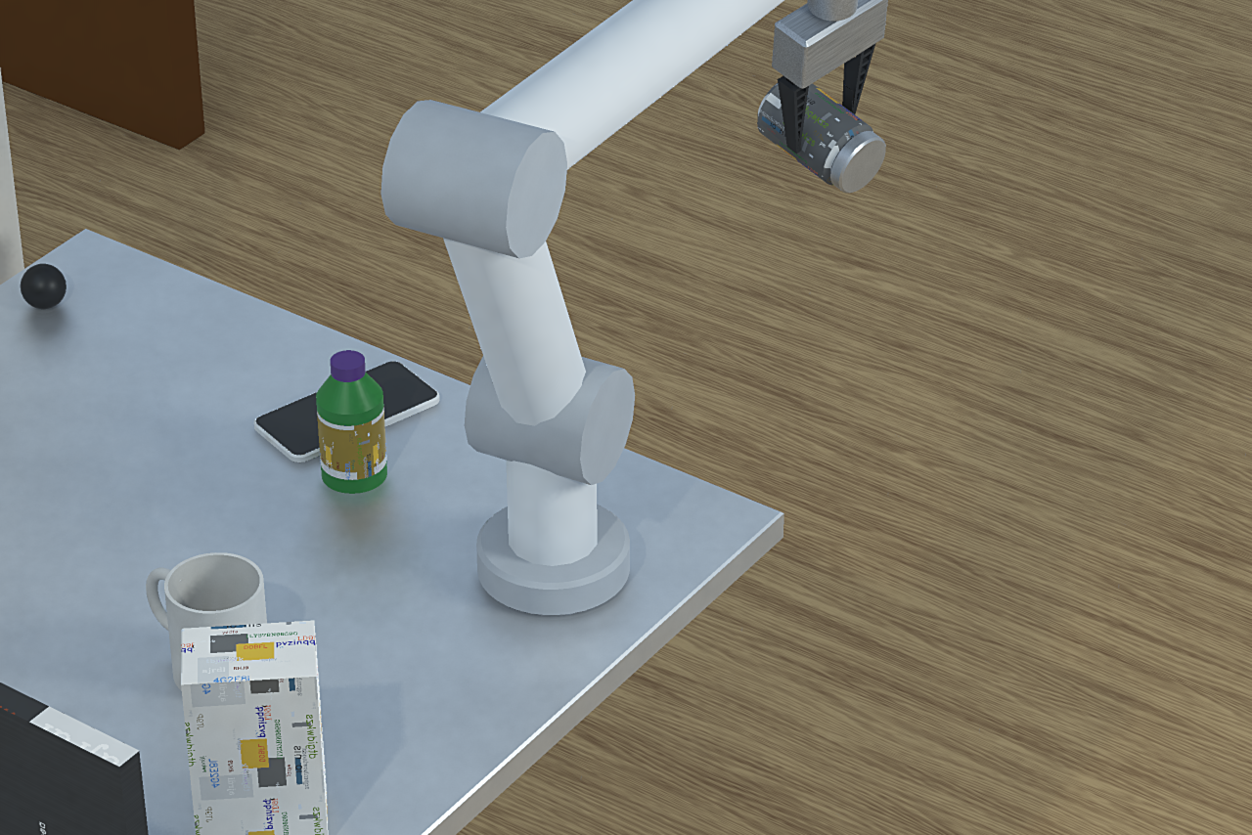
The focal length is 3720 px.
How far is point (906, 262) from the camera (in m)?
5.196
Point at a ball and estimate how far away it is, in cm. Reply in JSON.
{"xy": [43, 285], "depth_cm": 346.3}
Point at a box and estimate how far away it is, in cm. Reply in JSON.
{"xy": [254, 729], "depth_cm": 280.5}
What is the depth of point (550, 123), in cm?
284.0
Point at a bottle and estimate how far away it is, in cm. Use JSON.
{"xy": [351, 426], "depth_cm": 321.0}
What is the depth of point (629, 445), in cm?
484.5
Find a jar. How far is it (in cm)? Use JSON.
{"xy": [827, 140], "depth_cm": 343.1}
